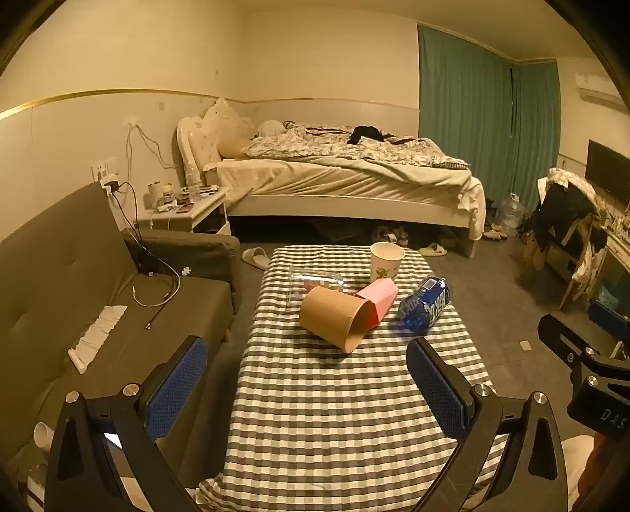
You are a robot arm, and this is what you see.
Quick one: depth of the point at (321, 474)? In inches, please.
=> 7.9 in
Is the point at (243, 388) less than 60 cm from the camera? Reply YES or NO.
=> YES
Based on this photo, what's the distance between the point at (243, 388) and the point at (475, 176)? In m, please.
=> 3.627 m
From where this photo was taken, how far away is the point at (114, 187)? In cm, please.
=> 75.5 cm
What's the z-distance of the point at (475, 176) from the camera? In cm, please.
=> 255.9 cm
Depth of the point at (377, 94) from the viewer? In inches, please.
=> 87.2 in
